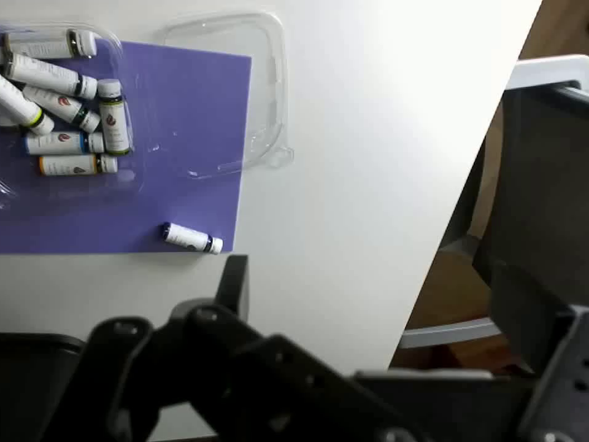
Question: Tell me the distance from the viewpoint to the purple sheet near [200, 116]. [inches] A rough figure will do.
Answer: 20 inches

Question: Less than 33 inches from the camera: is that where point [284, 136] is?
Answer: yes

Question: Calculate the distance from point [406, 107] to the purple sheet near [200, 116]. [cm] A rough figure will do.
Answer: 26 centimeters

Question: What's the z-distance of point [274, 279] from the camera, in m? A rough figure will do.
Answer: 0.67 meters

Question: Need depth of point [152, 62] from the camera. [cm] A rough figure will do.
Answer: 47 centimeters

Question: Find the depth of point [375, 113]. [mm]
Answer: 568 millimeters

